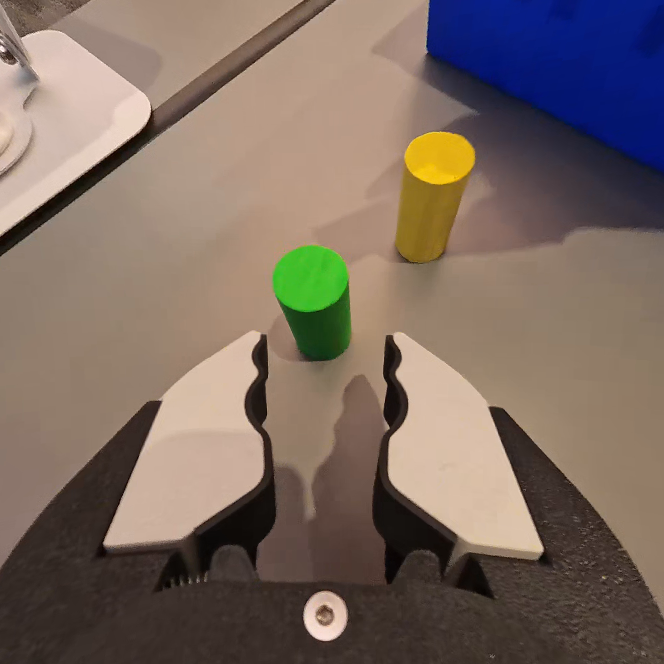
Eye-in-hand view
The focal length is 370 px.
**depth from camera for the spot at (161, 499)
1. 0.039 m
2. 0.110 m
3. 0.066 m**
3

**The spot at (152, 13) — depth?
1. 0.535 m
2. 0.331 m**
2

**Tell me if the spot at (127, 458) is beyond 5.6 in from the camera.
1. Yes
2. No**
2

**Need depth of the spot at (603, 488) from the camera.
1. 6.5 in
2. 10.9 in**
1

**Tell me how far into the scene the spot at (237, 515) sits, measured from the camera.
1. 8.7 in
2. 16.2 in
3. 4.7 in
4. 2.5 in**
4

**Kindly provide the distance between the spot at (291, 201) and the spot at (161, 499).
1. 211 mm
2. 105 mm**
1

